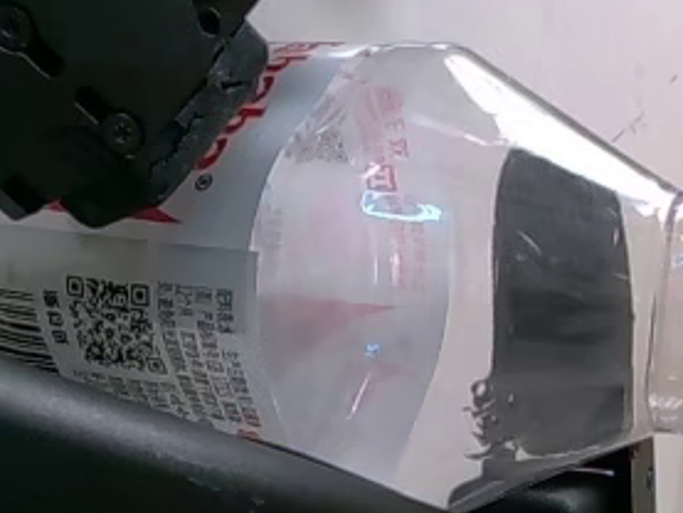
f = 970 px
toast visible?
Nope
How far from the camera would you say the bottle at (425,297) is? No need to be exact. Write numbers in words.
Ten centimetres
